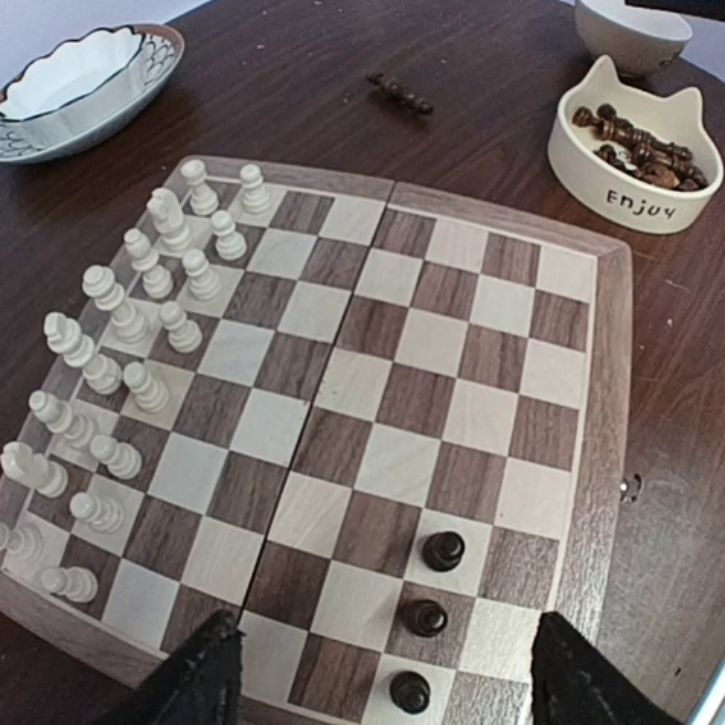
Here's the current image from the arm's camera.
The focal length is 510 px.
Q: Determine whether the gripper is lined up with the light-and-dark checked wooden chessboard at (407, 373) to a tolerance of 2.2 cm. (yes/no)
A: Yes.
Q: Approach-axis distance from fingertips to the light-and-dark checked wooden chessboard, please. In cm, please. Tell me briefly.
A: Estimated 14.7 cm.
